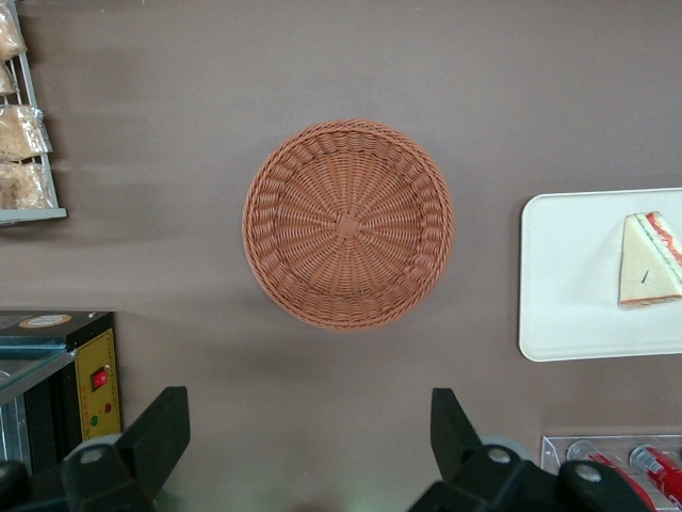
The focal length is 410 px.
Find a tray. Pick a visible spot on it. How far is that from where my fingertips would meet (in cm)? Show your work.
Where the fingertips would meet: at (313, 394), depth ≈ 16.3 cm
Tray: at (565, 277), depth ≈ 64.7 cm
Forward = object depth − fingertip depth = 64.7 − 16.3 = 48.4 cm
Right of the fingertips ≈ 36.0 cm
Down from the fingertips ≈ -2.7 cm
Distance = √(forward² + right² + down²) = √(48.4² + 36.0² + (-2.7)²) = 60.4 cm
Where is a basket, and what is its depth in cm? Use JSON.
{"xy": [348, 222], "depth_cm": 61.7}
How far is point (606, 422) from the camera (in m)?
0.690
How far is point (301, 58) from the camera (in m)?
0.592
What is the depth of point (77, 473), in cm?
9.8
